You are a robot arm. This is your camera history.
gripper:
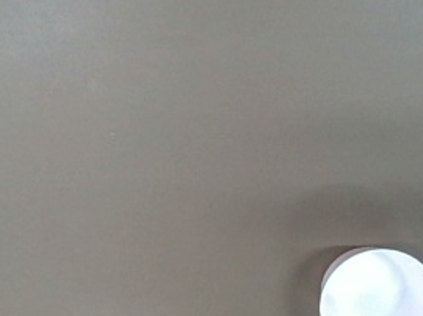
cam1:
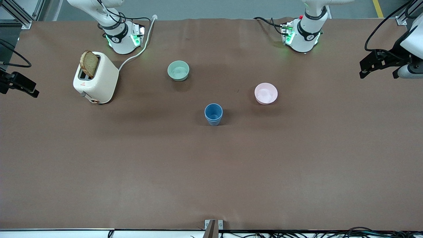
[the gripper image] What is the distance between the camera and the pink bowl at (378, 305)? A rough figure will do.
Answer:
0.66 metres
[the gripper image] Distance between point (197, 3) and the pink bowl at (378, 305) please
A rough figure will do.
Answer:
0.37 metres
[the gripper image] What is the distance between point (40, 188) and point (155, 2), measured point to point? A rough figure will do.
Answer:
0.23 metres
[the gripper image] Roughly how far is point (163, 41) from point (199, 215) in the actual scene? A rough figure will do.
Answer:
0.18 metres
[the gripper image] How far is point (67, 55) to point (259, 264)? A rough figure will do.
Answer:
0.30 metres
